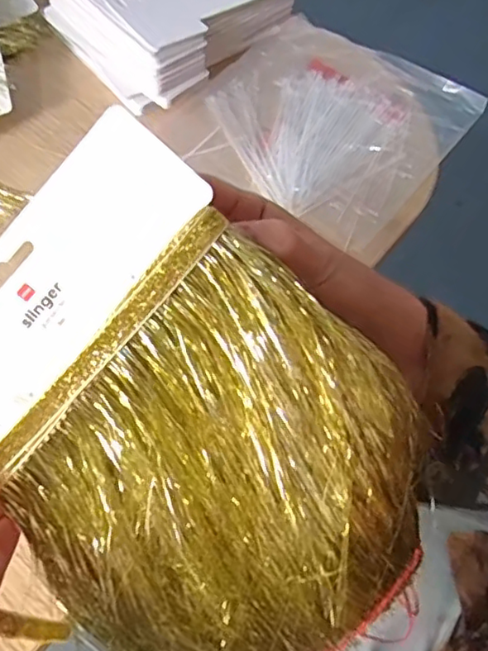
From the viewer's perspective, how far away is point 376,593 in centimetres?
26.1

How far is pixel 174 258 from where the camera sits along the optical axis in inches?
8.94

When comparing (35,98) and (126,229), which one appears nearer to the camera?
(126,229)

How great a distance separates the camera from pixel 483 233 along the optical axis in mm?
1669

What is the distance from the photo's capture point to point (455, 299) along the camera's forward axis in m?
1.902

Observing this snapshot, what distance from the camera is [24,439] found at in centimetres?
23.2

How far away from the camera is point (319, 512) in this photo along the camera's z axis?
24.2cm

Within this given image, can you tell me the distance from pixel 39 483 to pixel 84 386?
0.046 meters

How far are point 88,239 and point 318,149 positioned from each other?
0.325 m

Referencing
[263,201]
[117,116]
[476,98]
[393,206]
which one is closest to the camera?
[117,116]

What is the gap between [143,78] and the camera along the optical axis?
1.616 ft

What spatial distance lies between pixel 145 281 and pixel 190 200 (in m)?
0.039

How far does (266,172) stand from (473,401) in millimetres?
260

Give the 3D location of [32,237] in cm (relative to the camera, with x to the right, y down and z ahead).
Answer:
(-8.7, -3.6, 24.1)

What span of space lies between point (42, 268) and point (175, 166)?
70 mm

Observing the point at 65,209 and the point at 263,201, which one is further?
the point at 263,201

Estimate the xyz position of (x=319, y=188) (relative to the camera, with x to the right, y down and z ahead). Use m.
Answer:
(0.062, -0.113, 0.495)

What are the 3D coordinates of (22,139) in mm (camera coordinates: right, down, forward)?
(-191, -161, 500)

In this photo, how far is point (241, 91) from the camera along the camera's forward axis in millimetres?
543

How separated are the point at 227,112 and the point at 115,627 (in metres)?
0.421

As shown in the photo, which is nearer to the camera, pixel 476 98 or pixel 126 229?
pixel 126 229

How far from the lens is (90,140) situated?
23.4 centimetres

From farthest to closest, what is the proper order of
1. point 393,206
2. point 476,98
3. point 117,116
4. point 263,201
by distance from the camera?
point 476,98 → point 393,206 → point 263,201 → point 117,116
